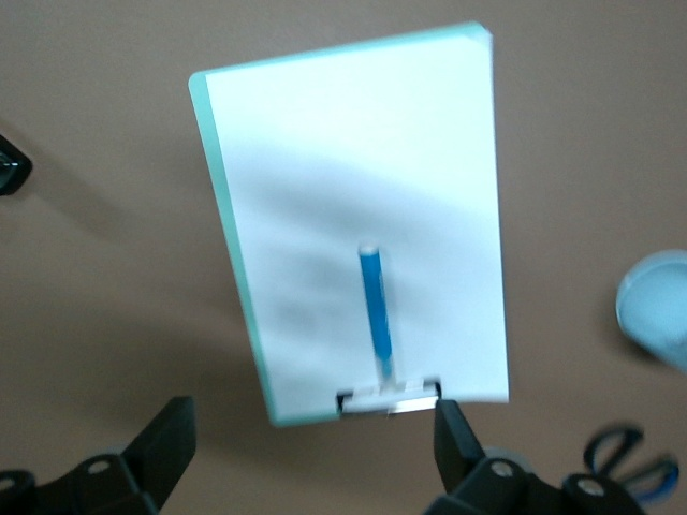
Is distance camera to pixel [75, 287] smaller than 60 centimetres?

Yes.

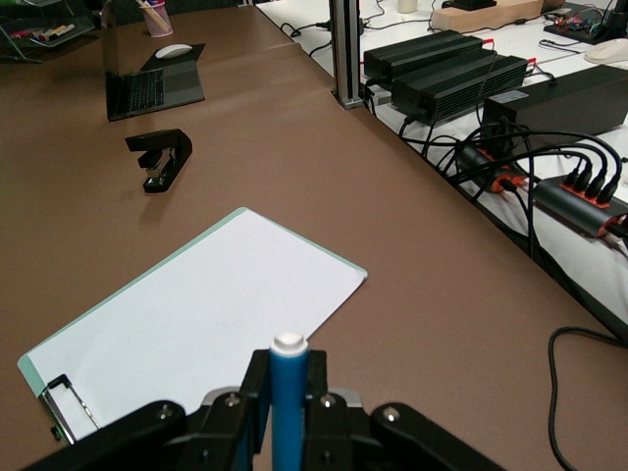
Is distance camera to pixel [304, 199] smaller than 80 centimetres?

Yes.

